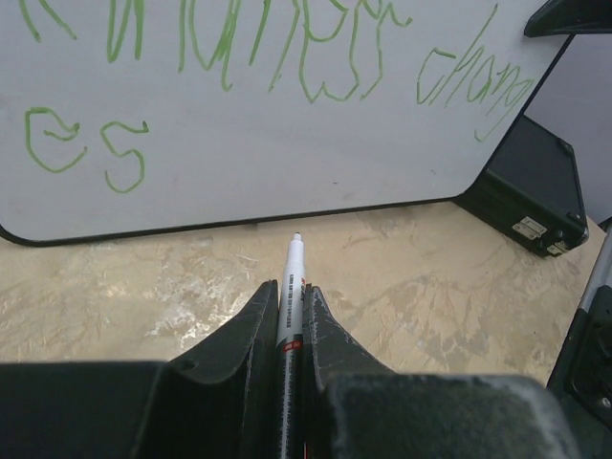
Am I right that the spot at (x=315, y=259) is closer to the camera than the spot at (x=521, y=316), or not?
Yes
Am I right that the spot at (x=462, y=188) is closer to the camera than the spot at (x=357, y=132), or not?
No
Am I right that the spot at (x=346, y=91) is closer to the camera than the spot at (x=464, y=214), or not?
Yes
Tell me how far it is between the spot at (x=464, y=214) and the spot at (x=346, y=91). (in cm) Number only.
29.1
Distance of the spot at (x=475, y=318) from camera < 18 centimeters?
No
Could you tell me how far apart the spot at (x=462, y=188) and the spot at (x=357, y=132) really are, in cm? Number only.
16.4
